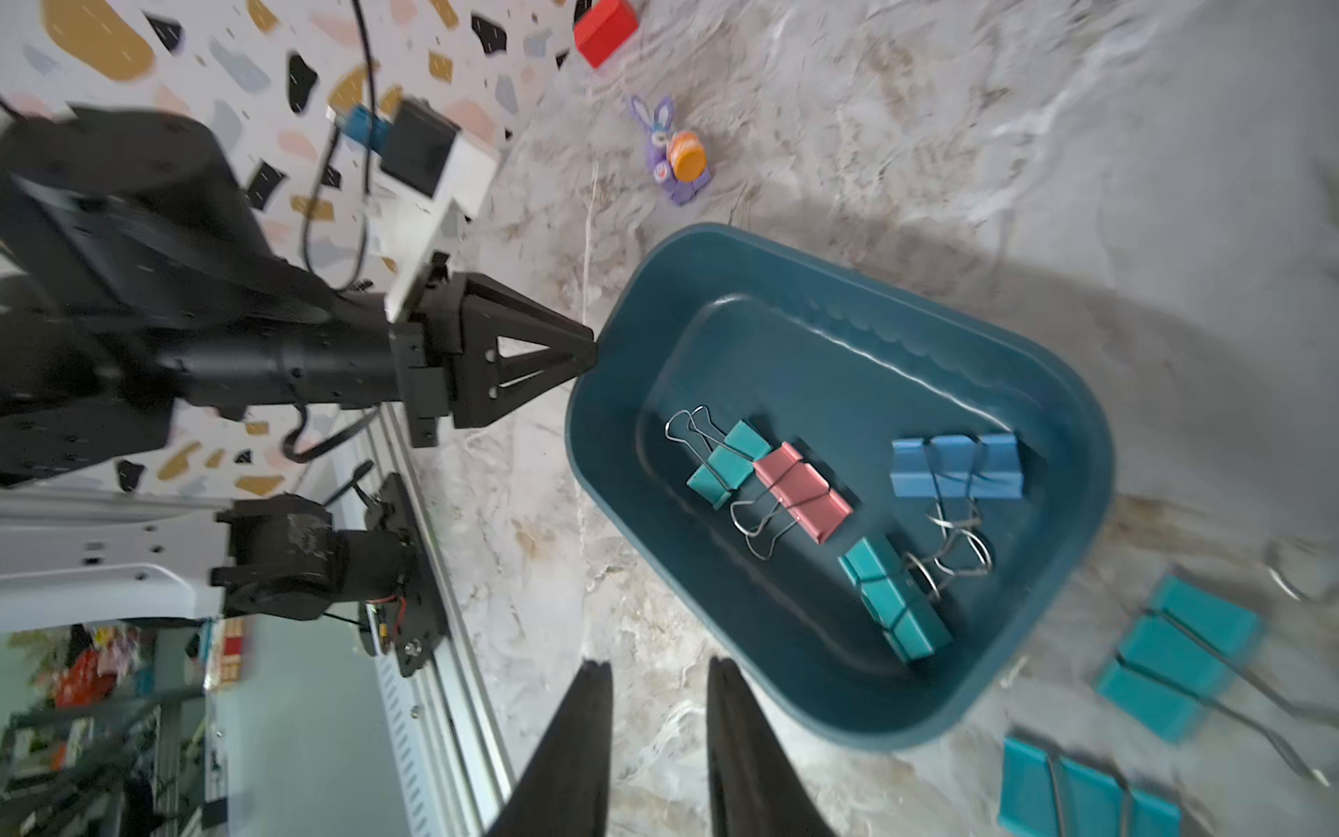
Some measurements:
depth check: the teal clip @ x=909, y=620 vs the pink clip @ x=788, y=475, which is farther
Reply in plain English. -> As for the teal clip @ x=909, y=620 and the pink clip @ x=788, y=475, the farther away is the pink clip.
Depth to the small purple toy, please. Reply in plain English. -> Seen from the camera, the small purple toy lies at a depth of 33.4 cm.
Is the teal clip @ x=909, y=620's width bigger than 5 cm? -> No
